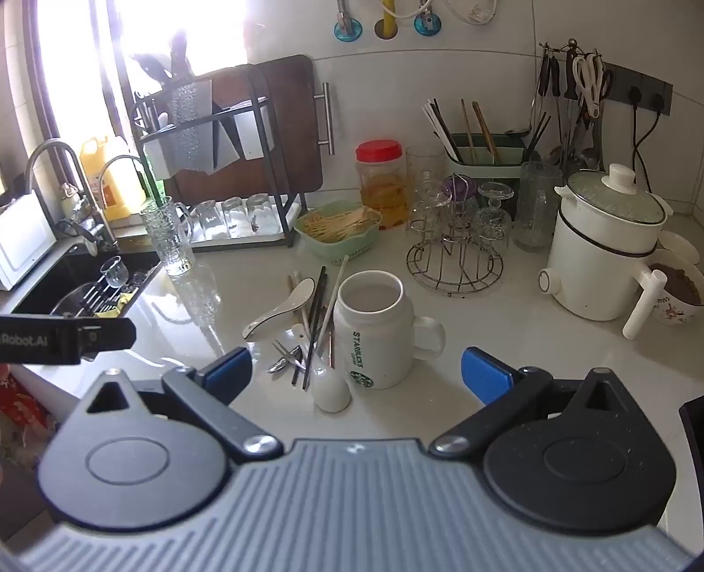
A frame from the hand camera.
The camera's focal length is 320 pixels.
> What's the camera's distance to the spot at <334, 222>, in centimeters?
Roughly 57.2 centimeters from the viewpoint.
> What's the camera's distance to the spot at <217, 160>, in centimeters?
Roughly 57.5 centimeters from the viewpoint.
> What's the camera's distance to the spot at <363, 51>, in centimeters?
Roughly 53.8 centimeters from the viewpoint.
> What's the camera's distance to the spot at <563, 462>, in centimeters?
Roughly 4.3 centimeters from the viewpoint.
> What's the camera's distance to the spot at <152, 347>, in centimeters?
Roughly 45.7 centimeters from the viewpoint.
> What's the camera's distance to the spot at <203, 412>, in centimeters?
Roughly 6.4 centimeters from the viewpoint.
